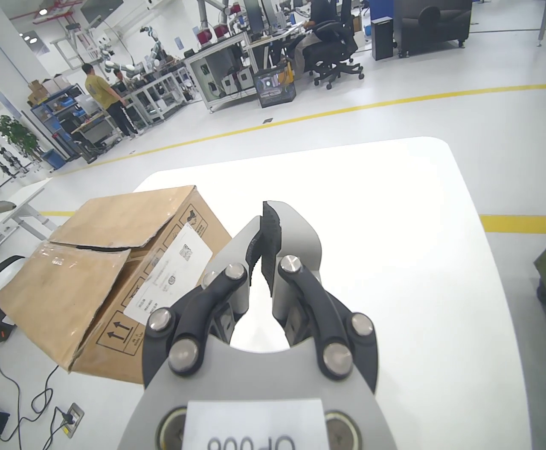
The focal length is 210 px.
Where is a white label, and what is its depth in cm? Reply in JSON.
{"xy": [179, 269], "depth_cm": 26.9}
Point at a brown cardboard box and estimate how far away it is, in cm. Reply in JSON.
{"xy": [69, 295], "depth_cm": 22.0}
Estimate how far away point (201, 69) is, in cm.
310.0
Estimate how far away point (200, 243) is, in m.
0.305
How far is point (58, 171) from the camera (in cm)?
463.8
